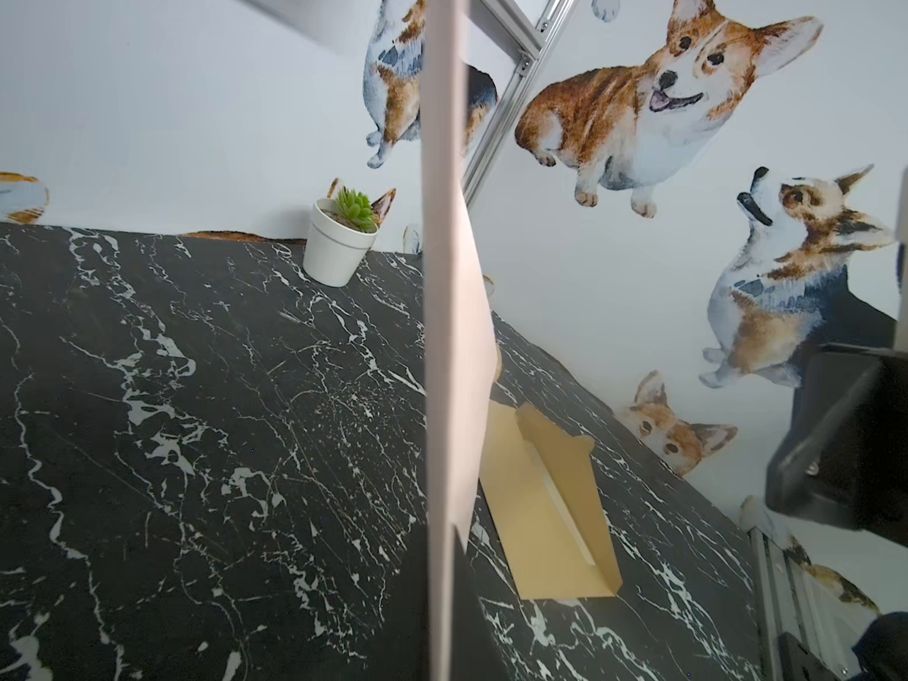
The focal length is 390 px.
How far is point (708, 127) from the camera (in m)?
0.598
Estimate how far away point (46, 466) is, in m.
0.225
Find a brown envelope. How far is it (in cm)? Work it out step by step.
Position in the image: (536, 466)
Edges: (525, 405), (565, 598)
Apparent size = sqrt((565 - 525)**2 + (598 - 405)**2) = 197 px
True size ~ 20.4 cm
Depth = focal length * true size / apparent size = 390 * 20.4 / 197 = 40.4 cm
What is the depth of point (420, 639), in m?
0.062
